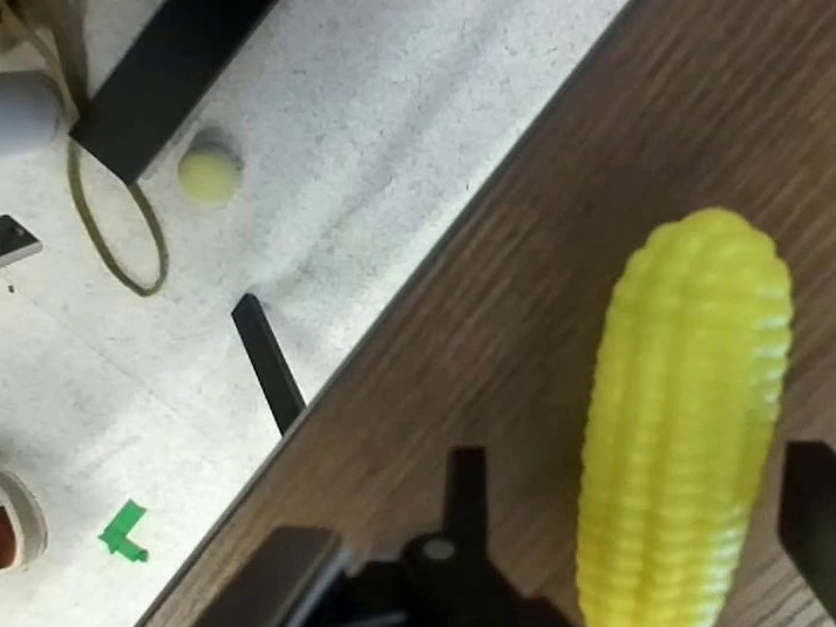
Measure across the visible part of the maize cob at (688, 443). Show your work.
Real span ≈ 3.2 cm
Endpoints: (587, 425), (765, 458)
Span in pixels = √((765 - 587)² + (458 - 425)²) = 181 px
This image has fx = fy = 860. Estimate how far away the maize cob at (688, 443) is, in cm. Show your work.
Depth = focal length · real span / span in pixels = 860 · 3.2 / 181 = 15.2 cm
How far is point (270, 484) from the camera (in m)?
0.182
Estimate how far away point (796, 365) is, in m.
0.169
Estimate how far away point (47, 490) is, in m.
1.043
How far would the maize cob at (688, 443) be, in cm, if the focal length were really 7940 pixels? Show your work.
Depth = focal length · real span / span in pixels = 7940 · 3.2 / 181 = 140.4 cm
